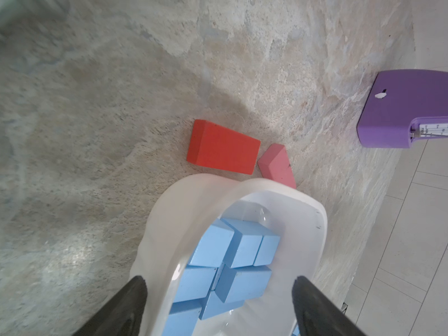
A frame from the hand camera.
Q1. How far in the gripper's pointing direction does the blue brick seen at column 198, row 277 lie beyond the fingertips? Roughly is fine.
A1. 0.03 m

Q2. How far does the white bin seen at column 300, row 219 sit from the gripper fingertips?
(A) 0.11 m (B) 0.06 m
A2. (A)

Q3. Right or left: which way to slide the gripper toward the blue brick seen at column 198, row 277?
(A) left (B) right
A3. (A)

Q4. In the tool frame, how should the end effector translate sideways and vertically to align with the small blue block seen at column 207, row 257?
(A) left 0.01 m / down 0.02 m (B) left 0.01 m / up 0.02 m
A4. (A)

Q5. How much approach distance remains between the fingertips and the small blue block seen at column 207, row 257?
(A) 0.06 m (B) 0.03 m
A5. (B)

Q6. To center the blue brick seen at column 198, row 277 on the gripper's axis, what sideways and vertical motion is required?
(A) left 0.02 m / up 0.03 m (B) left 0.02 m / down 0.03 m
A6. (B)

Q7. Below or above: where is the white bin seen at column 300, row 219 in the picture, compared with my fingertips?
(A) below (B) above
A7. (B)

